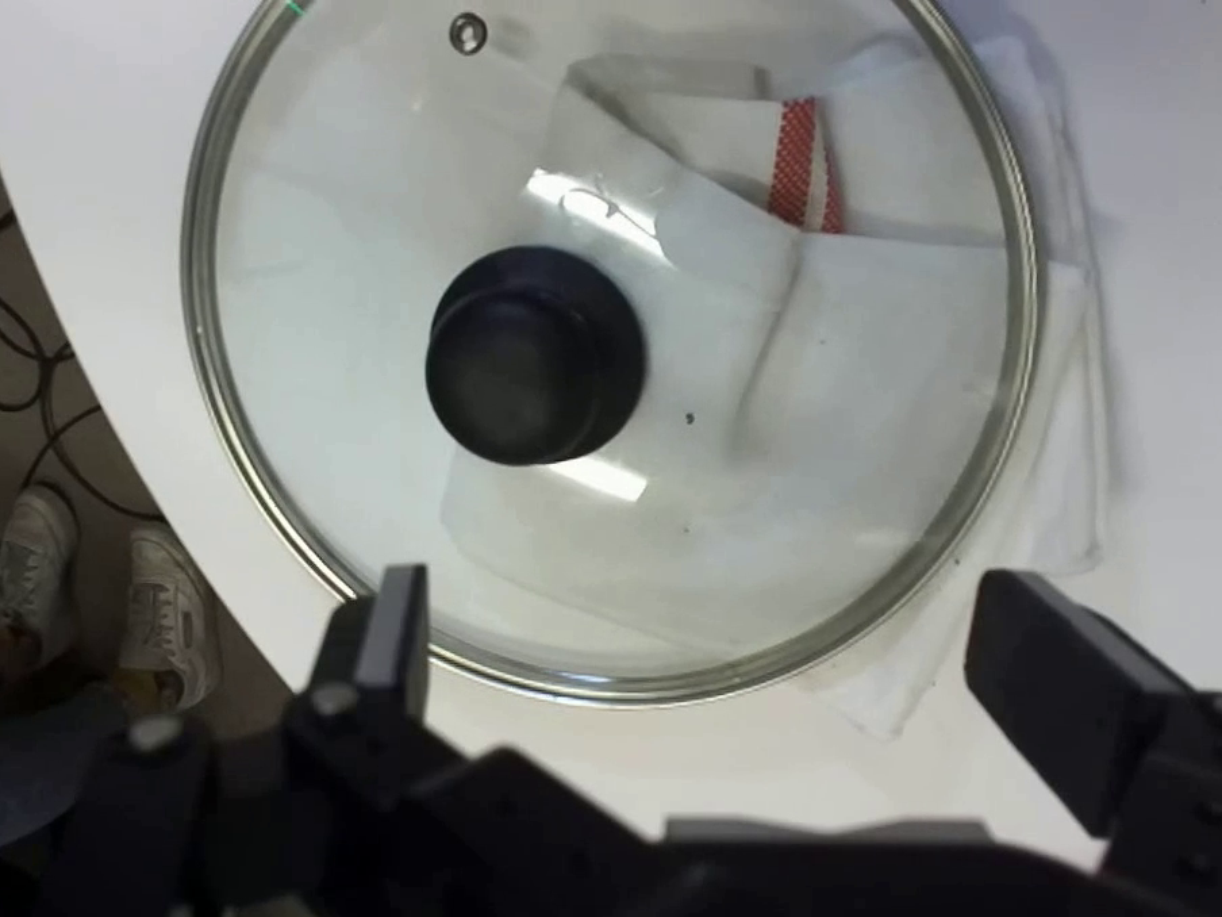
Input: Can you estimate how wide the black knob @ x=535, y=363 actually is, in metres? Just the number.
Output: 0.056
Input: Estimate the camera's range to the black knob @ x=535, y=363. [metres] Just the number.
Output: 0.244
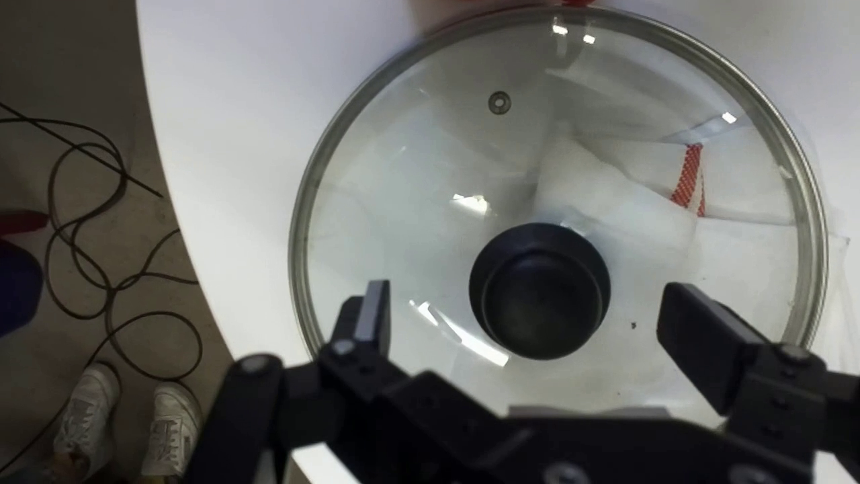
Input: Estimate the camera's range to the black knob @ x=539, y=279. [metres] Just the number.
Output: 0.196
